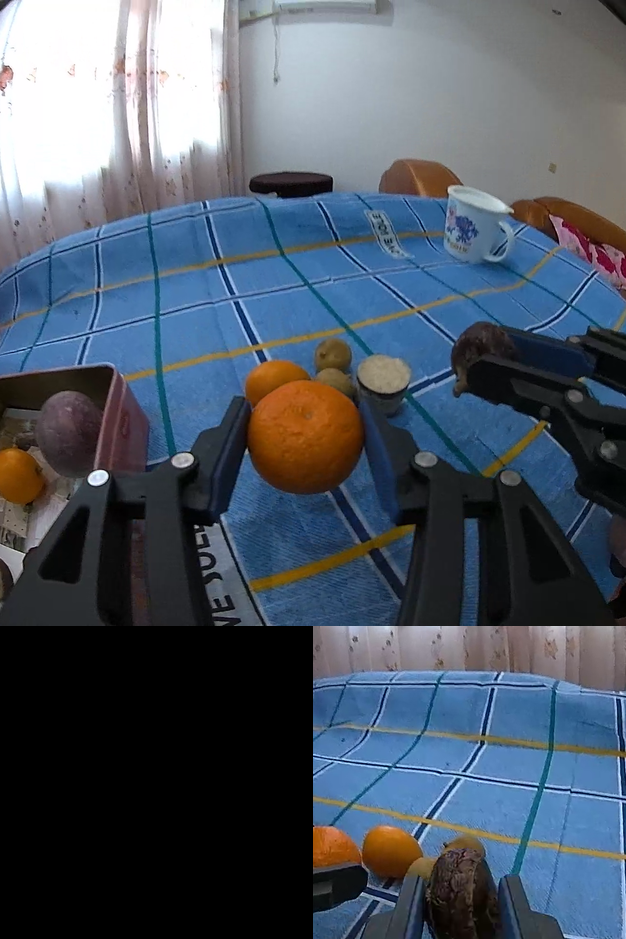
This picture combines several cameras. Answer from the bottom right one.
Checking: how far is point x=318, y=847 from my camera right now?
15.8 cm
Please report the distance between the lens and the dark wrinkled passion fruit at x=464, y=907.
10.4 cm
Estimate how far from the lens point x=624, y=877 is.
21.0 cm
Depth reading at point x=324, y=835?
16.5 cm
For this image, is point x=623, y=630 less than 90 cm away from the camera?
no
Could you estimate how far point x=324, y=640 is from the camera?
102.0 cm
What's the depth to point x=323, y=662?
103.9 cm
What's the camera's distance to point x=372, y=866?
21.9 cm
